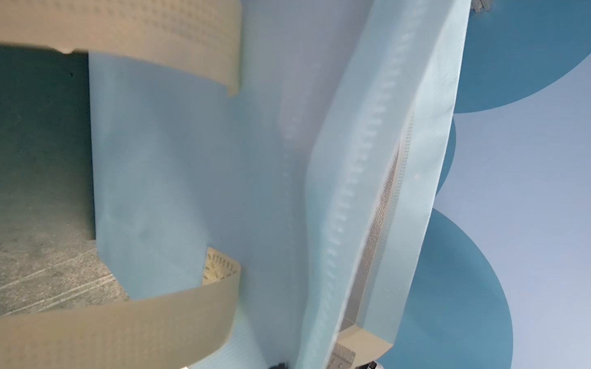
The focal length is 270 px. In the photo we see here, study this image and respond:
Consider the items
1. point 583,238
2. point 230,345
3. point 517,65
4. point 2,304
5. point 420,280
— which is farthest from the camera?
point 420,280

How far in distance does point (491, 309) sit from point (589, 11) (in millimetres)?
564

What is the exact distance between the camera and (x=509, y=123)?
59.3cm

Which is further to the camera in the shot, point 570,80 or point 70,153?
point 570,80

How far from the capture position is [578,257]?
51.1cm

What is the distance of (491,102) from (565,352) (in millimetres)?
496

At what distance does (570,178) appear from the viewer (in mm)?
527

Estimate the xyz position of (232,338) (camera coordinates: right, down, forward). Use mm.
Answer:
(-28, 64, 116)

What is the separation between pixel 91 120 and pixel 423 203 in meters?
0.305

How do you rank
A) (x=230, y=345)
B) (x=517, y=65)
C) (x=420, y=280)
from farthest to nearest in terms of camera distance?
(x=420, y=280) > (x=517, y=65) > (x=230, y=345)

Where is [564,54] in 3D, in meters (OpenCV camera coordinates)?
(0.507, -0.227, 0.545)

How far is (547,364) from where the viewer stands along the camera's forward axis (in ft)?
1.733

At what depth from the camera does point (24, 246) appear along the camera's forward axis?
0.772 ft

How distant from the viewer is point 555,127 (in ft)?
1.789

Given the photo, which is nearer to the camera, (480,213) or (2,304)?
(2,304)

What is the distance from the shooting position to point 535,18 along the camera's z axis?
577mm

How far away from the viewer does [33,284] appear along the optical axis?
243 millimetres

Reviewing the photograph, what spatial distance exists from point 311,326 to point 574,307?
2.324 ft

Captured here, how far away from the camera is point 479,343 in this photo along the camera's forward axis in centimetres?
60.6

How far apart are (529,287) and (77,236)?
0.774 meters

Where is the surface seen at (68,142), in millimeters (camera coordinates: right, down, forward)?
(-202, -34, 248)

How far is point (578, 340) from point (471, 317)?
6.99 inches

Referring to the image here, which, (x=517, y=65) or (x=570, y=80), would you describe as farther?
(x=517, y=65)
